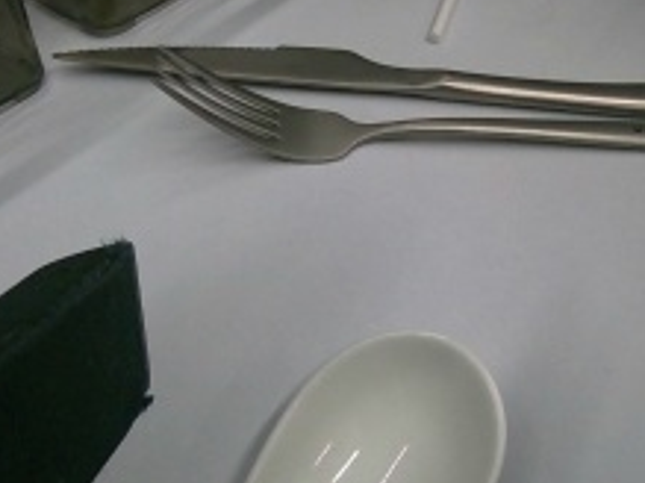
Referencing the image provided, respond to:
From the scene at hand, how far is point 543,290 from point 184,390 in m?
0.096

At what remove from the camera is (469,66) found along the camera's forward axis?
9.22 inches

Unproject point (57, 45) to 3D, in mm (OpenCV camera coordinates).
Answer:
(-91, -68, 231)

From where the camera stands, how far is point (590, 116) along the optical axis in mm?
219

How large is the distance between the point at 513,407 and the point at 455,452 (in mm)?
21

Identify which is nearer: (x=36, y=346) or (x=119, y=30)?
(x=36, y=346)

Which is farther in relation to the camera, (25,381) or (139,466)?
(139,466)

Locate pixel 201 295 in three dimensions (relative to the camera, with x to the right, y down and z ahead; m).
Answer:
(-0.030, 0.014, 0.168)

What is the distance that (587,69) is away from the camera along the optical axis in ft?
0.778

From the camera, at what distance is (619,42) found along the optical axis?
250 millimetres

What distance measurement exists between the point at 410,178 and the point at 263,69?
2.61 inches

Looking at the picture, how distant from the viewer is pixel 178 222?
0.183 metres

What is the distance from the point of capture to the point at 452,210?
18.9 cm

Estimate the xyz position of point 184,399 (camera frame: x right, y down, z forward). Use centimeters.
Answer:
(-3.1, 3.5, 15.0)

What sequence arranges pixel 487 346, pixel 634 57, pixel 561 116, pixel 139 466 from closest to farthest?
pixel 139 466
pixel 487 346
pixel 561 116
pixel 634 57

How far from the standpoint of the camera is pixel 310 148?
0.654 feet

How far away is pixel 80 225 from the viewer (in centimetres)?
18.1

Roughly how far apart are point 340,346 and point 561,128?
111 millimetres

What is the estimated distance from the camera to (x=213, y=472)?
13.9cm

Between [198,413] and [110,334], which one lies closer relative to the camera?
[110,334]

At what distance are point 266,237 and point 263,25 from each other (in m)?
0.103

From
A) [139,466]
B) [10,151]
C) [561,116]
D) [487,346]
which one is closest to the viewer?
[139,466]

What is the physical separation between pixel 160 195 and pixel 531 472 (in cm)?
12.3
